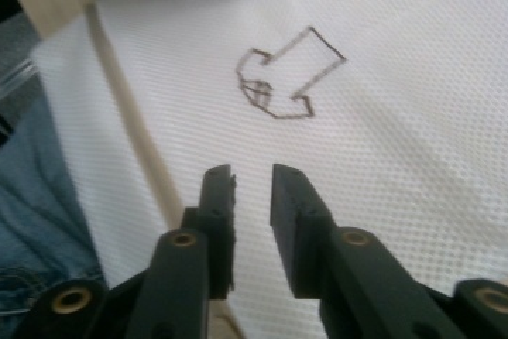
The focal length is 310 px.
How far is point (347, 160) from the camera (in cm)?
17.1
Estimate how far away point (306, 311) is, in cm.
14.7
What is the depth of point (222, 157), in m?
0.192
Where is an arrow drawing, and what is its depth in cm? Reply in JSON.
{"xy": [288, 74], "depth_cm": 19.8}
